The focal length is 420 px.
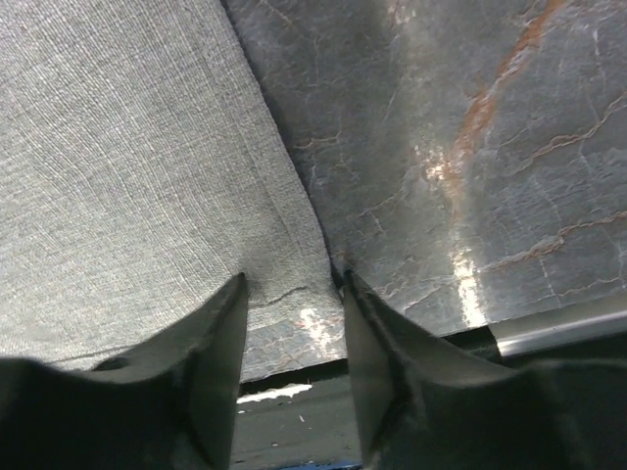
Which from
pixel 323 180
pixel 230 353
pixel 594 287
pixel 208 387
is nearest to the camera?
pixel 208 387

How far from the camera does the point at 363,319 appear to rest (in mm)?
102

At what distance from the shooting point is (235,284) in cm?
13.1

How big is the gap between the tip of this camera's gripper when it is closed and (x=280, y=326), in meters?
0.024

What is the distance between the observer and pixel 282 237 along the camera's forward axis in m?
0.142

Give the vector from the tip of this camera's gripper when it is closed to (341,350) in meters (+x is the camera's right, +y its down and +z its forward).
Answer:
(0.018, 0.029, 0.022)

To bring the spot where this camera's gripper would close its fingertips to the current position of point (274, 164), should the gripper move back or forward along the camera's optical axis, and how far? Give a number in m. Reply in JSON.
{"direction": "back", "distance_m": 0.022}

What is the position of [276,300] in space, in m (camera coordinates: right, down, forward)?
(-0.014, 0.024, 0.157)

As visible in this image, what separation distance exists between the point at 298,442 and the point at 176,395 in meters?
0.166

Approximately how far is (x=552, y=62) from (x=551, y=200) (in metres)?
0.042

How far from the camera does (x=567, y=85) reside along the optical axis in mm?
114

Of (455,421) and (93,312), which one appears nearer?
(455,421)

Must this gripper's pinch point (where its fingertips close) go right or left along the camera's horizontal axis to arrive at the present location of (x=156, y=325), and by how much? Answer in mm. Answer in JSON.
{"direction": "left", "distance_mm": 56}

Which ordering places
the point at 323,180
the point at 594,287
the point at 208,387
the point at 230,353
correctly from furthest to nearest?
the point at 594,287 > the point at 323,180 > the point at 230,353 > the point at 208,387

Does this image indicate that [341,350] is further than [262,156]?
Yes

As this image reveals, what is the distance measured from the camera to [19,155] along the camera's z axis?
4.95 inches

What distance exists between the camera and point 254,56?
11.1cm

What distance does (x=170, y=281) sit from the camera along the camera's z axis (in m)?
0.152

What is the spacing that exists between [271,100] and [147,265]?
7.5 centimetres

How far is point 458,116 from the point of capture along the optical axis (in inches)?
4.69

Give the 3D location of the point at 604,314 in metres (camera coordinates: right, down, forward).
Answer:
(0.106, 0.029, 0.157)

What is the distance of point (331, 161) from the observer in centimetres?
12.7

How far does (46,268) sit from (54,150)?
49 millimetres

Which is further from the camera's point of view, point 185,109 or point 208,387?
point 185,109

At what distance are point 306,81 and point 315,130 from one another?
1.4 cm

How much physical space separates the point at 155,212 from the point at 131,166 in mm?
17

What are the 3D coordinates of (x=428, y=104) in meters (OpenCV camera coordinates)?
(0.032, -0.036, 0.117)
